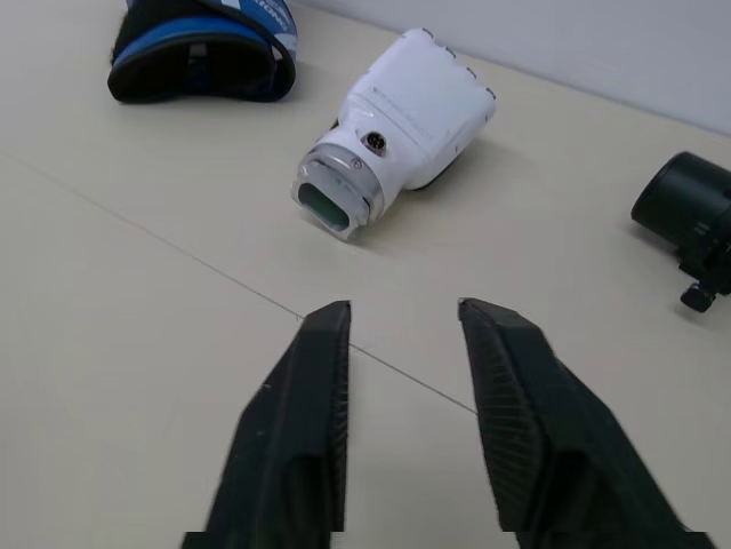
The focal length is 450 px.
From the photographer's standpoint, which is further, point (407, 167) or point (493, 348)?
point (407, 167)

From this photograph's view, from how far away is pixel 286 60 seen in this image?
325mm

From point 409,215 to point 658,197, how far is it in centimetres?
13.0

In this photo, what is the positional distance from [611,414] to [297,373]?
0.046 m

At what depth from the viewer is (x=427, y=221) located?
10.32 inches

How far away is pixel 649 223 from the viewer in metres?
0.240

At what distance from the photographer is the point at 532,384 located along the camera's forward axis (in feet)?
0.214

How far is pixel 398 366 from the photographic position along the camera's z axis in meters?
0.191

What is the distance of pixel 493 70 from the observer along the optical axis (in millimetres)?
406

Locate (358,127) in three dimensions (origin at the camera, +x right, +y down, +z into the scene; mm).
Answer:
(-1, -75, 229)

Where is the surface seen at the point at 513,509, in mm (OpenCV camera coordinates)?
(23, 36, 68)

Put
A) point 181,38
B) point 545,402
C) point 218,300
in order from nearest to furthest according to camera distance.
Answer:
point 545,402
point 218,300
point 181,38

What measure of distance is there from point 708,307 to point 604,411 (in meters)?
0.208

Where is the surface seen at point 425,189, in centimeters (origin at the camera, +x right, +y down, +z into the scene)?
(4.1, -5.3, 28.0)

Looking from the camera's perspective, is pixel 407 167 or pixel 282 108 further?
pixel 282 108

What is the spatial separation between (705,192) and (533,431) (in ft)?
0.744

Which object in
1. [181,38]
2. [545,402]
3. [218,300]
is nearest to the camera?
[545,402]

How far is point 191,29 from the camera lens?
29.6cm

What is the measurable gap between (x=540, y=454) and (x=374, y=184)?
0.177 meters

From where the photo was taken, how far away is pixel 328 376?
68 millimetres

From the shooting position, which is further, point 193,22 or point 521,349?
point 193,22

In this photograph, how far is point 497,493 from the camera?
74 millimetres
